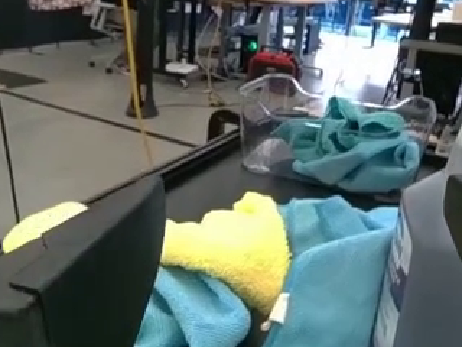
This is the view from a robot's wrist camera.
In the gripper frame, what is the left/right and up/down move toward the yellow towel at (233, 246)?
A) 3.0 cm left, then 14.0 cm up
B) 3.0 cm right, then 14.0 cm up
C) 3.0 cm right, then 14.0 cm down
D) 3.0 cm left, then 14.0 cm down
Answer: D)
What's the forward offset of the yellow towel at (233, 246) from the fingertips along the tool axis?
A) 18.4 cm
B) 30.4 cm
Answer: A)
